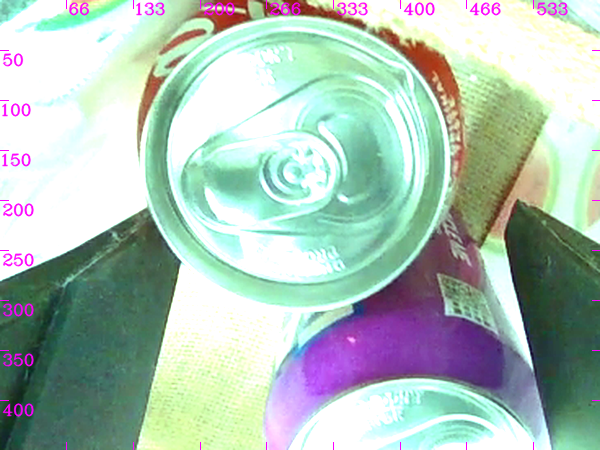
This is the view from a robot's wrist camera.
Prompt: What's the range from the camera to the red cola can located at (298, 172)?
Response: Somewhere near 112 mm.

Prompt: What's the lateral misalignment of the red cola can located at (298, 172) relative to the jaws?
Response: About 7 mm left, I think.

